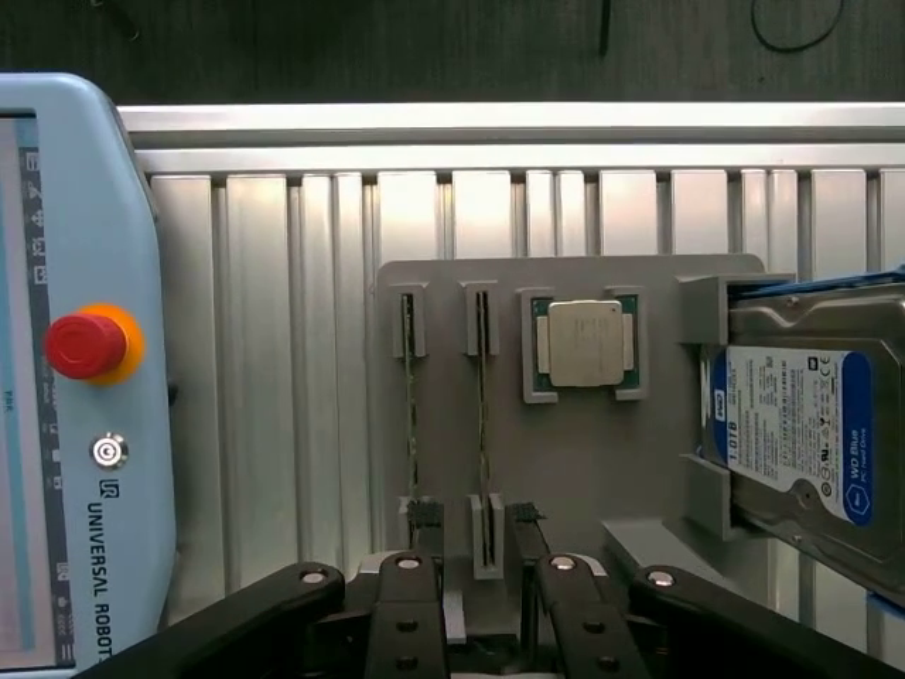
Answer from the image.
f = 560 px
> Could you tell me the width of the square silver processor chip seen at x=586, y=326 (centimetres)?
3.8 cm
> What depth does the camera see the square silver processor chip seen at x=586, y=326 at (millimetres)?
281 mm
